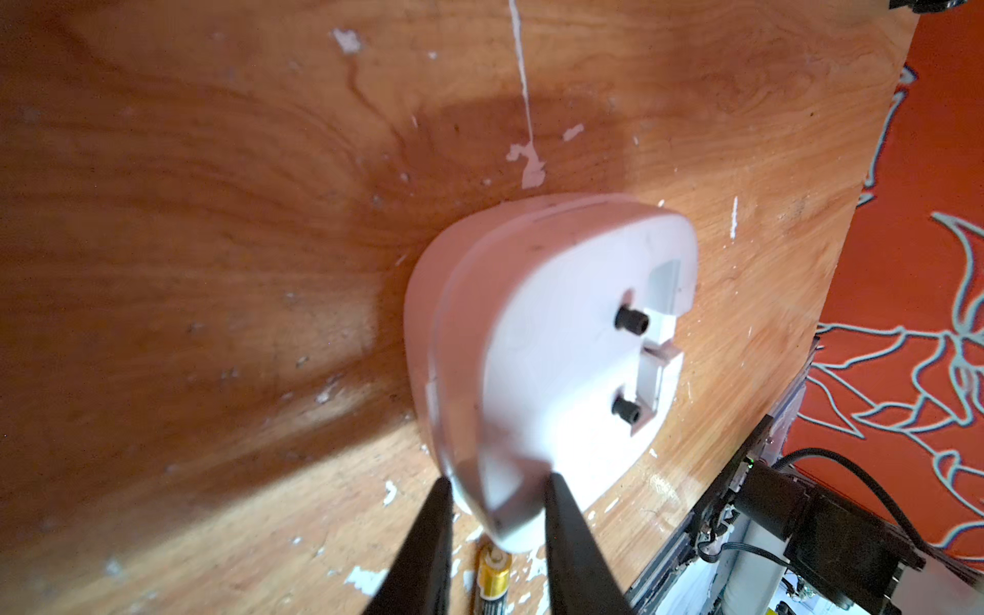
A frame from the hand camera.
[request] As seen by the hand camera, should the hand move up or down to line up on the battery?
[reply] down
